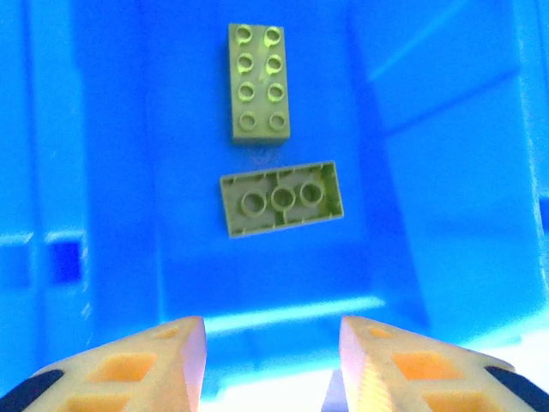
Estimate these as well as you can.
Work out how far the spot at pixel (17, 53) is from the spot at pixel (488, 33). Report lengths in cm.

15 cm

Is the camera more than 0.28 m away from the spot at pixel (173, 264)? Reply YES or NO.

NO

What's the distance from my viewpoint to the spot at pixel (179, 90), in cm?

19 cm

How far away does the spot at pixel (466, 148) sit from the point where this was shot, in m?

0.13 m

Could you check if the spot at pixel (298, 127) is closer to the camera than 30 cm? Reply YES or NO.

YES

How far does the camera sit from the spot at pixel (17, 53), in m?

0.08 m

